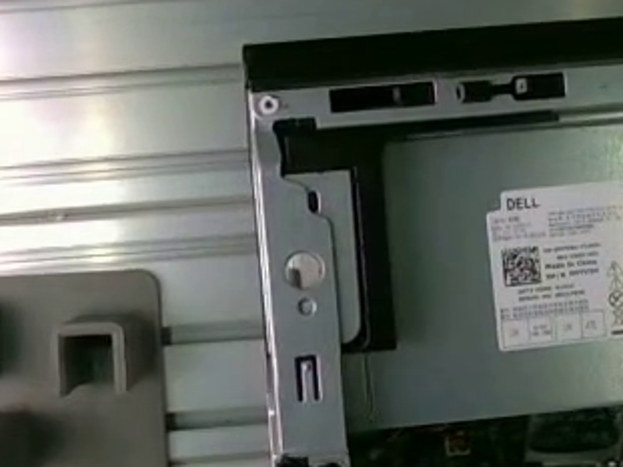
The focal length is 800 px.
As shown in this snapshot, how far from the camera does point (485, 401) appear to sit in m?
0.214

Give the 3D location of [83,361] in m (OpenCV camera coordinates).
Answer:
(-0.100, 0.056, 0.341)

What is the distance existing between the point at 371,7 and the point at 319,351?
8.70 inches

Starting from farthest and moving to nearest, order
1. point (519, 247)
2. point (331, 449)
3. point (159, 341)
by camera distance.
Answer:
point (159, 341)
point (519, 247)
point (331, 449)

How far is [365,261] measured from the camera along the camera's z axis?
199 mm

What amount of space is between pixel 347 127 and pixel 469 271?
0.051m

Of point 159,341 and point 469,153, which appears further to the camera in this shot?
point 159,341

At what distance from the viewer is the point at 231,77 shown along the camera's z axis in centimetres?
36.6

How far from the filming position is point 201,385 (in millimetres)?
364

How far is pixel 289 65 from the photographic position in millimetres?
198

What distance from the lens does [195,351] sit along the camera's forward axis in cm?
36.4

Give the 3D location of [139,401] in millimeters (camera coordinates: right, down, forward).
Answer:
(-79, 77, 358)

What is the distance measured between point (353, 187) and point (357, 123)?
17mm

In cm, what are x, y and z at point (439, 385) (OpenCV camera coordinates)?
(3.4, 4.1, 21.2)

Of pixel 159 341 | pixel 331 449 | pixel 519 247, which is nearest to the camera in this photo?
pixel 331 449

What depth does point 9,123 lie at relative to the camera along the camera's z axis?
1.180ft

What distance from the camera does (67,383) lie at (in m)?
0.323

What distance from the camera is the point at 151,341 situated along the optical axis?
35.9cm

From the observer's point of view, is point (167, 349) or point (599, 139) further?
point (167, 349)

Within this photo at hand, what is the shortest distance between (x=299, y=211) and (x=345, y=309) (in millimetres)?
27

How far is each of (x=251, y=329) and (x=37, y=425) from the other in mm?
107

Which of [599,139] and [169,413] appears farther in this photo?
[169,413]

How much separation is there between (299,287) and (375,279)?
0.019 m
